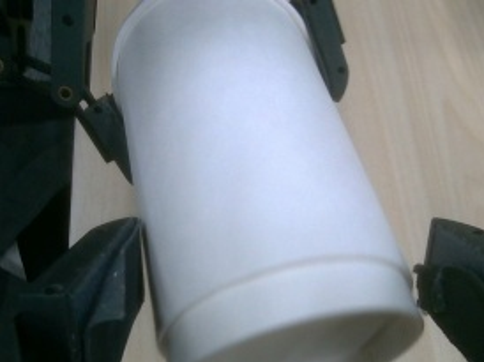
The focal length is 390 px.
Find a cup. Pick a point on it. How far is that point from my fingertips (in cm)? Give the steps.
Where the fingertips would meet: at (276, 234), depth: about 11.2 cm
Cup: at (271, 230), depth: about 7.4 cm
Forward = object depth - fingertip depth = 7.4 - 11.2 = -3.8 cm
Right of the fingertips: about -0.4 cm
Down from the fingertips: about -0.3 cm
Straight-line distance = sqrt(forward^2 + right^2 + down^2) = sqrt((-3.8)^2 + (-0.4)^2 + (-0.3)^2) = 3.8 cm
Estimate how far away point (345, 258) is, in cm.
7.4
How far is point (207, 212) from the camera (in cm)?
7.9
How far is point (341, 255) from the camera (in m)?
0.074
